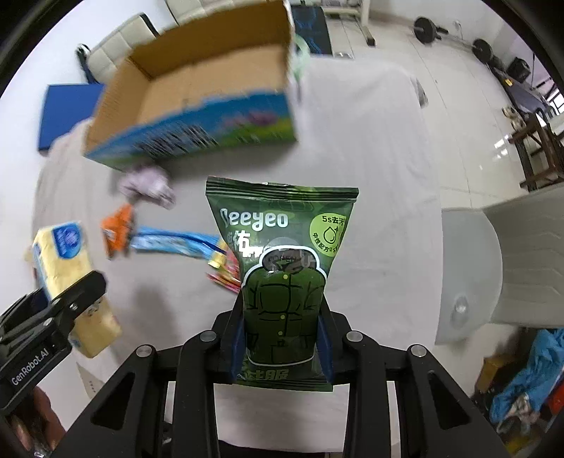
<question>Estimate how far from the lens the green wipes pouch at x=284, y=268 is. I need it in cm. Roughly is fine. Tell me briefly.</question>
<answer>About 8 cm.</answer>
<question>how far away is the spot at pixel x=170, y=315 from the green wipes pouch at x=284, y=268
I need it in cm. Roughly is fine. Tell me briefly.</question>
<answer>Somewhere around 25 cm.</answer>
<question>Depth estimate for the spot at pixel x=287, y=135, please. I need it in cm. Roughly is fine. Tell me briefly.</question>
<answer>About 25 cm from the camera.</answer>
